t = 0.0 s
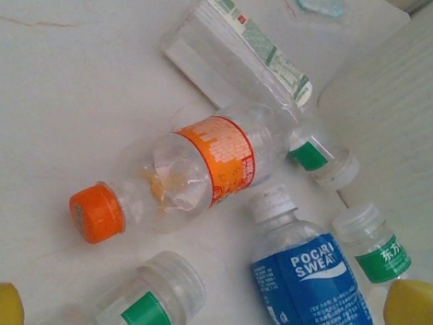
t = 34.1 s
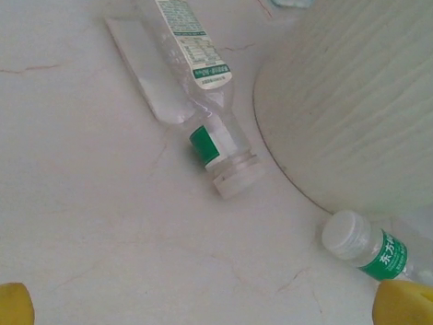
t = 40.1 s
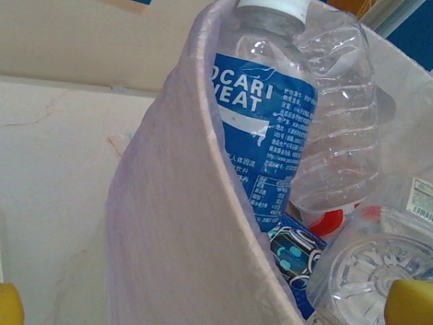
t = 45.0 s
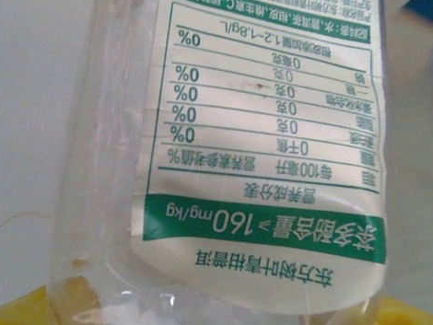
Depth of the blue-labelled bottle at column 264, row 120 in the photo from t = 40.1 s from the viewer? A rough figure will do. Around 147mm
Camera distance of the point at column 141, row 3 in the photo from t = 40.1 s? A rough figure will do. Around 452mm
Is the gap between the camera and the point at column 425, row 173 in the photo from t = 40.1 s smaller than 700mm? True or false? True
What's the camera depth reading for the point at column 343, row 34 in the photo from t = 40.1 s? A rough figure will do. Around 237mm
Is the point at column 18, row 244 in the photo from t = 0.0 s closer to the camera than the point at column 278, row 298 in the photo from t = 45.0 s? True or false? False
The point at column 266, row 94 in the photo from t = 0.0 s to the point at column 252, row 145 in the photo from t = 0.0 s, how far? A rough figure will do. Around 68mm
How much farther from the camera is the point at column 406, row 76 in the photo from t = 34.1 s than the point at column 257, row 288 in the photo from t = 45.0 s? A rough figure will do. 178mm
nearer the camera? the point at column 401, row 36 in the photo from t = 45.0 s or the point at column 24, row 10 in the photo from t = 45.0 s The point at column 24, row 10 in the photo from t = 45.0 s
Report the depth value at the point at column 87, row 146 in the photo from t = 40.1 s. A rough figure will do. Around 439mm
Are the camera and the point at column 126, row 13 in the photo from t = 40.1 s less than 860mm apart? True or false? True
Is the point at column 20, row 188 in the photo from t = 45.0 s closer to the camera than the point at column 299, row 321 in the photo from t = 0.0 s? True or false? False
